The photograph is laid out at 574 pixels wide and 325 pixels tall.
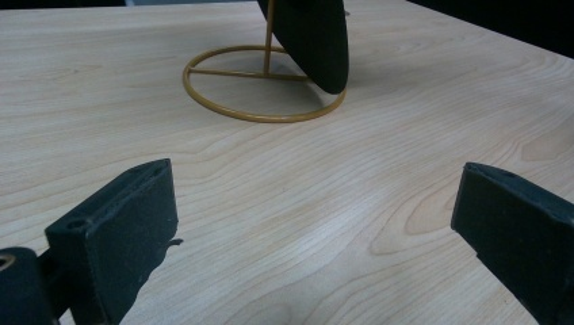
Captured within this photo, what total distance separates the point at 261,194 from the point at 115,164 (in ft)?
0.313

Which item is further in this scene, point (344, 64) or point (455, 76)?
point (455, 76)

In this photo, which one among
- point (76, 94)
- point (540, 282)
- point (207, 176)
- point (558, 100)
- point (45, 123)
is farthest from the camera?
point (558, 100)

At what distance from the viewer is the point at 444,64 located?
38.6 centimetres

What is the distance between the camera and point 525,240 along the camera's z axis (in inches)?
2.59

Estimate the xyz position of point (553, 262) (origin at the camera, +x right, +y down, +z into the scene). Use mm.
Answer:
(55, 21, 60)

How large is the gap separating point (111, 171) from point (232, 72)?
15.6 cm

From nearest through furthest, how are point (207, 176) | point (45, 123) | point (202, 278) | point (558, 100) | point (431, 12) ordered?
point (202, 278) → point (207, 176) → point (45, 123) → point (558, 100) → point (431, 12)

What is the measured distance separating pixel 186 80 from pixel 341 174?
0.550 ft

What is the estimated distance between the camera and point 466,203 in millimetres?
84

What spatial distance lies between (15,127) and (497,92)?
1.481 ft

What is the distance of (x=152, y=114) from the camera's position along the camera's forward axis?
23.0cm

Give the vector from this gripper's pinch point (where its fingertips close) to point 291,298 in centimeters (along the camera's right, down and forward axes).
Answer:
(-0.8, 5.4, 2.0)

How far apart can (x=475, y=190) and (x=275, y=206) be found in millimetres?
111

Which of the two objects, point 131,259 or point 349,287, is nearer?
point 131,259

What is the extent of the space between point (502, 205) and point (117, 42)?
15.03 inches

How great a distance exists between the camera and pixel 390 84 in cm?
31.9

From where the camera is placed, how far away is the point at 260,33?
0.400m

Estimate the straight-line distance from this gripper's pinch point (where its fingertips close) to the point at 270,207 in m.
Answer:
0.064

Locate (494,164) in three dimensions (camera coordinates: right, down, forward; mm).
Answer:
(162, 1, 227)

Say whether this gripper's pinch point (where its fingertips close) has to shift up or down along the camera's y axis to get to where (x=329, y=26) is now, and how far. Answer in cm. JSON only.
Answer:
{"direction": "up", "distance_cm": 10.4}

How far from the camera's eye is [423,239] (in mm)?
166

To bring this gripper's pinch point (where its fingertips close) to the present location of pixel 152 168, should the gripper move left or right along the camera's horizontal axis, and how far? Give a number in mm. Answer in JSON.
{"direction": "left", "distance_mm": 47}

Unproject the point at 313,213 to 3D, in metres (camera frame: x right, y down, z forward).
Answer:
(0.015, 0.029, 0.172)

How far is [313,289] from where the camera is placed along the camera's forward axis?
0.138 metres

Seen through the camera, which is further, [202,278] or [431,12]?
[431,12]

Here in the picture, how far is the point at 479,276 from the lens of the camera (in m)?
0.151
